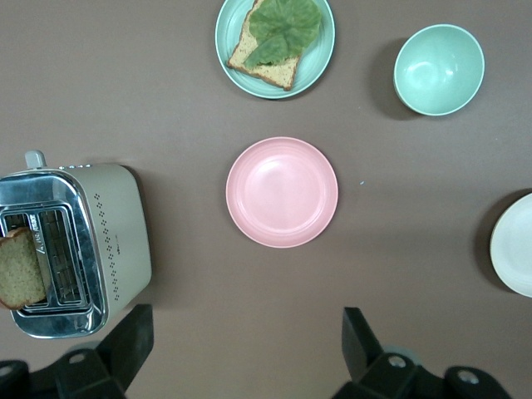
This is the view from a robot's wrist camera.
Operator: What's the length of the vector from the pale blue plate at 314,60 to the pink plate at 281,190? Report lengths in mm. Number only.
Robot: 232
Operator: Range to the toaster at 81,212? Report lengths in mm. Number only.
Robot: 444
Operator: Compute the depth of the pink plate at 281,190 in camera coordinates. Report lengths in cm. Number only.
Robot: 59.2
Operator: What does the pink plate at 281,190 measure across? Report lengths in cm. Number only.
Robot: 20.1
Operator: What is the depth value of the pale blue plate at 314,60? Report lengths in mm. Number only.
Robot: 545
